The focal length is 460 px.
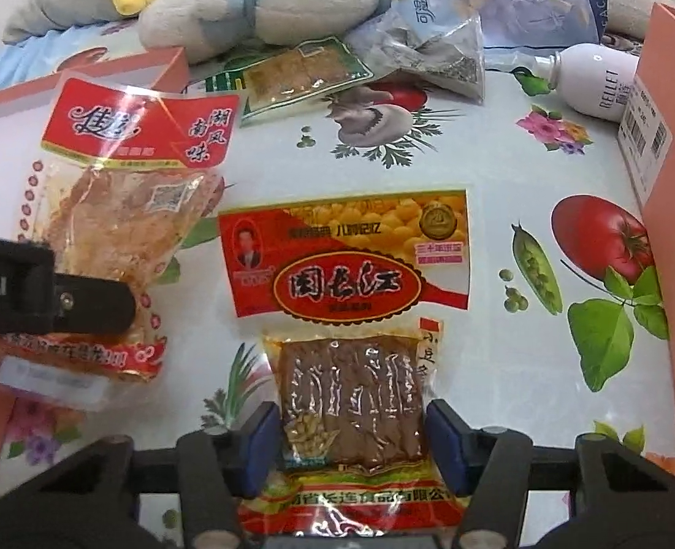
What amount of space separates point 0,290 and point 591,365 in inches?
8.35

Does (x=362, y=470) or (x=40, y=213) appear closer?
(x=362, y=470)

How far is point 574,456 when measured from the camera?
7.9cm

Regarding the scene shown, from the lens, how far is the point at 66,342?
143 millimetres

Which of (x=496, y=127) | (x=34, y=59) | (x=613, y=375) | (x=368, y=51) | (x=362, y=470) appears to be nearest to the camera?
(x=362, y=470)

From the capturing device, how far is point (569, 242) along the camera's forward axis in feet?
0.736

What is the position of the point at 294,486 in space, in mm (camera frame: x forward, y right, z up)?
(123, -13, -62)

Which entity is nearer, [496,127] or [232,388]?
[232,388]

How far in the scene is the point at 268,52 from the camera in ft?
1.271

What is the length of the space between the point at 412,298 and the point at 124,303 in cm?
9.9

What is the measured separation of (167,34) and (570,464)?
1.325ft

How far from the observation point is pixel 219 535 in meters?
0.056

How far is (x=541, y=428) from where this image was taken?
161mm

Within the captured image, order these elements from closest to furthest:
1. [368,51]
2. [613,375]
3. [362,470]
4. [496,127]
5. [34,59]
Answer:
[362,470]
[613,375]
[496,127]
[368,51]
[34,59]

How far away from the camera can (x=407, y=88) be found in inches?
13.02

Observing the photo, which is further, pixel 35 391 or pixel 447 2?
pixel 447 2

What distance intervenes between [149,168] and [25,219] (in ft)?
0.210

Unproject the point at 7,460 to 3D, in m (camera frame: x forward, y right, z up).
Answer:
(0.156, -0.154, -0.082)

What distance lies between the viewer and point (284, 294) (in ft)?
0.519

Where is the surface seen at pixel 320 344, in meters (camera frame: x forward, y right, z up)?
(0.150, -0.006, -0.023)

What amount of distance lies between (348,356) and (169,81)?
290mm

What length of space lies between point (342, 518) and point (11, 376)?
0.134 m

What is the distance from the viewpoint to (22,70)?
18.03 inches
